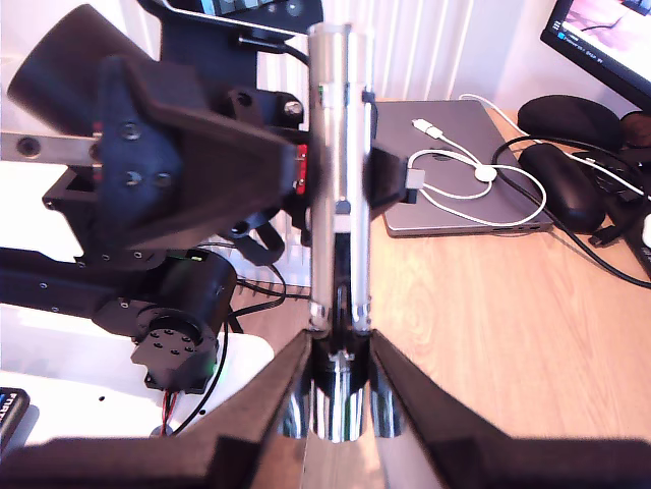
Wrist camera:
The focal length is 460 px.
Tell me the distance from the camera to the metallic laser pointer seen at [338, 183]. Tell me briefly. Maybe 12.4 cm.
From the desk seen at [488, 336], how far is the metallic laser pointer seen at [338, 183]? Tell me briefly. roughly 43.6 cm
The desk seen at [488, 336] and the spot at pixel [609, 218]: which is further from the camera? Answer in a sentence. The more distant is the spot at pixel [609, 218].
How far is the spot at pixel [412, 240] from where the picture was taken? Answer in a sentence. Its depth is about 60.6 cm.
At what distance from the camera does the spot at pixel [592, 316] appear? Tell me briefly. 53.6 cm or so.
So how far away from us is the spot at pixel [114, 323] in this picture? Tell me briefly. Somewhere near 35.5 cm.
